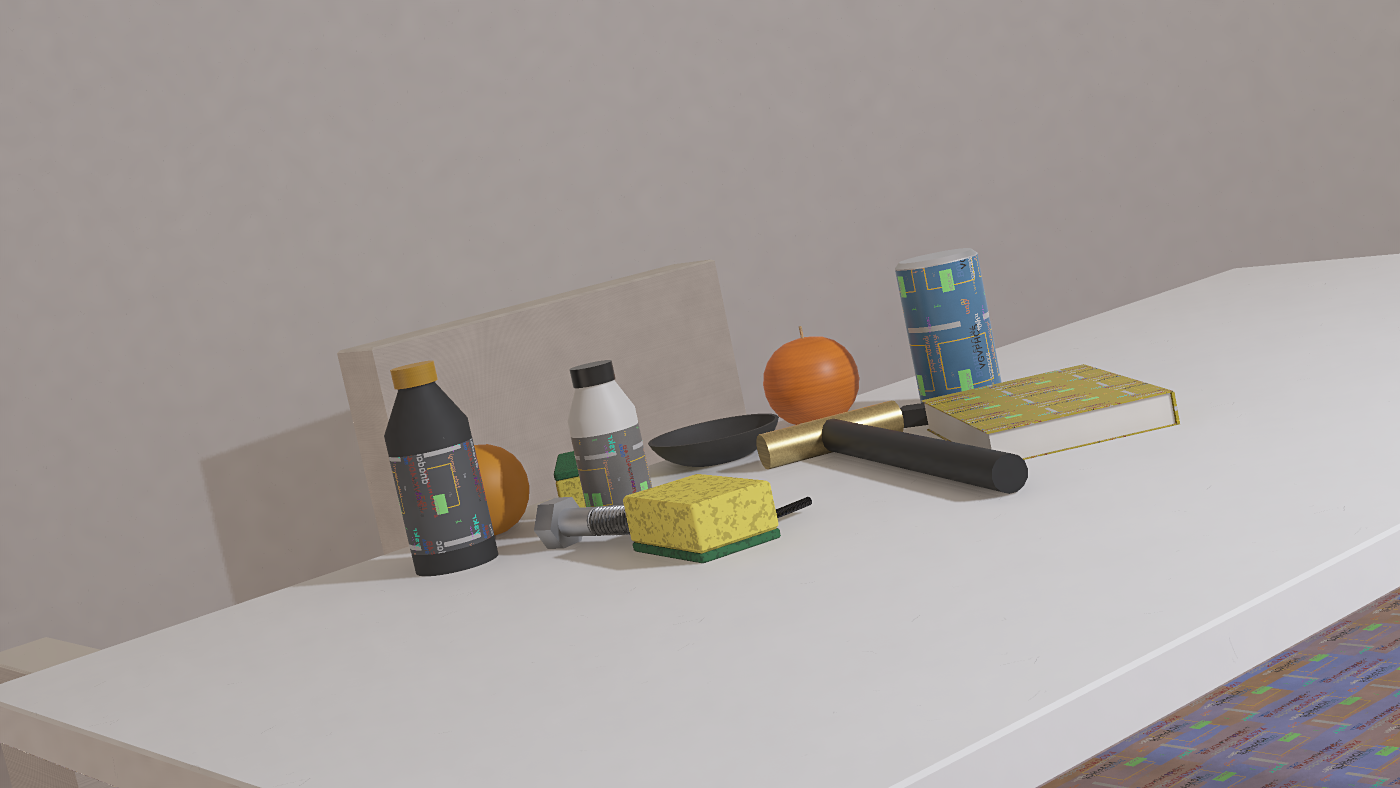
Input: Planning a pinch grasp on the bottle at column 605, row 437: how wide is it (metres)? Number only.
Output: 0.05
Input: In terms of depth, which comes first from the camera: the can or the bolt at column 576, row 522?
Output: bolt
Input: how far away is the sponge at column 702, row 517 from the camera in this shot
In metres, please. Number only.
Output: 1.15
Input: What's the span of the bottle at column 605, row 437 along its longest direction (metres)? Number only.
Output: 0.10
